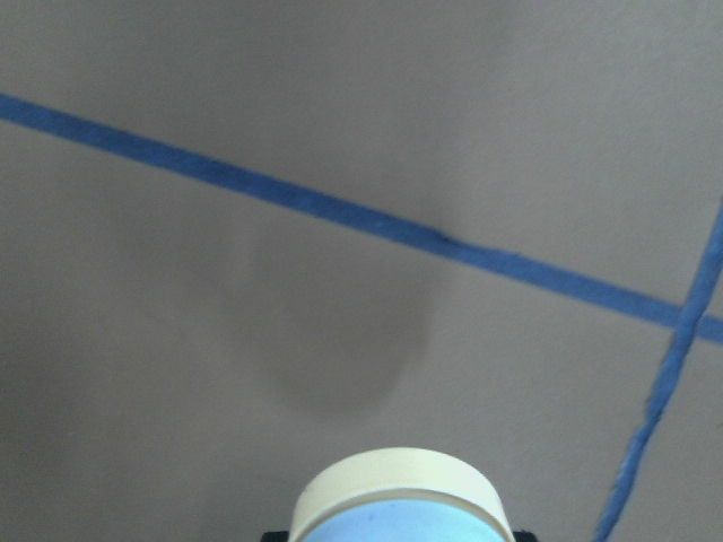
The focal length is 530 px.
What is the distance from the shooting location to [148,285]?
211mm

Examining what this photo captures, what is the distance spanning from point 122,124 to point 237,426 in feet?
0.422

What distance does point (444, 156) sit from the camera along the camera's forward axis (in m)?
0.204

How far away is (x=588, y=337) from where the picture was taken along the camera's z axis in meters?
0.212

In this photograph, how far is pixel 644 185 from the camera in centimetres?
20.5

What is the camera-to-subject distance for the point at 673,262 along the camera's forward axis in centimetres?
20.8

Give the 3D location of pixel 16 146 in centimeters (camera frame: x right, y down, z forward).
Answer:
(-13.6, -5.0, 20.5)

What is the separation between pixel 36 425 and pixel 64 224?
0.281 feet

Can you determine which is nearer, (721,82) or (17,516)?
(721,82)

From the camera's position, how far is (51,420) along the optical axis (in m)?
0.219

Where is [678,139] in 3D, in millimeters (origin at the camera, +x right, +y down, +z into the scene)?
(122, -52, 203)

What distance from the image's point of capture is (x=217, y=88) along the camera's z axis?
201 millimetres

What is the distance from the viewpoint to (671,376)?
214 millimetres

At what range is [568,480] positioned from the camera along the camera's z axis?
21.9 centimetres

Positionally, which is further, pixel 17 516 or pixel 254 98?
pixel 17 516

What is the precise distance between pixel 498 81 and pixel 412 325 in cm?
10.0

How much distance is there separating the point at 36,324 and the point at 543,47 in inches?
8.98

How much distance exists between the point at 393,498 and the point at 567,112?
155mm

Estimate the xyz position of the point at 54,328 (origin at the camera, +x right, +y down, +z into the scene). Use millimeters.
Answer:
(-125, 22, 213)
